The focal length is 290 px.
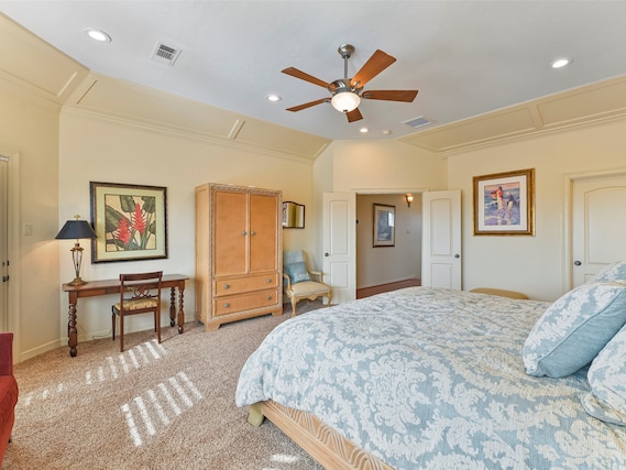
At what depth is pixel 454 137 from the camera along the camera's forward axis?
4.38 meters

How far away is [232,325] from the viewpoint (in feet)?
12.8

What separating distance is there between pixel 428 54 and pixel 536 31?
0.78 metres

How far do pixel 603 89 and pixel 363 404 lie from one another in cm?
401

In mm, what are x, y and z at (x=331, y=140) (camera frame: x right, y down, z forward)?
(321, -1618, 4959)

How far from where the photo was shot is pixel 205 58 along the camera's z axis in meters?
2.63

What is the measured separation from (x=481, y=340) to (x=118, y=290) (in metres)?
3.42

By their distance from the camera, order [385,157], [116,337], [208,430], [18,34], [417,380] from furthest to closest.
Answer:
[385,157], [116,337], [18,34], [208,430], [417,380]

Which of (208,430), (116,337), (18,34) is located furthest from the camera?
(116,337)

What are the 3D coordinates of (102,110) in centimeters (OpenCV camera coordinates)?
(-240, -142, 334)

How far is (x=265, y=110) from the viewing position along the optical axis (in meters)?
3.76

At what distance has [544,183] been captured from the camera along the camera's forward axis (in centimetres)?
395

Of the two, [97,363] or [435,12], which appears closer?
[435,12]

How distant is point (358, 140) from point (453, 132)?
1.47 meters

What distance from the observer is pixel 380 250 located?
6727 mm

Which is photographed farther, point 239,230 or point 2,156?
point 239,230

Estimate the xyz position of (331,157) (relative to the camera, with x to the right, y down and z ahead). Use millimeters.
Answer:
(325, -1330, 5009)

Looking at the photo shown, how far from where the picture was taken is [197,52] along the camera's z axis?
2.54m

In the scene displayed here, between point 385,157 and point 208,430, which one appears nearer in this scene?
point 208,430

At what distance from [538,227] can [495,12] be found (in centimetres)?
306

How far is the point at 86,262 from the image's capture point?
131 inches

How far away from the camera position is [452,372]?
1154 millimetres

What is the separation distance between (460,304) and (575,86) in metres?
2.78
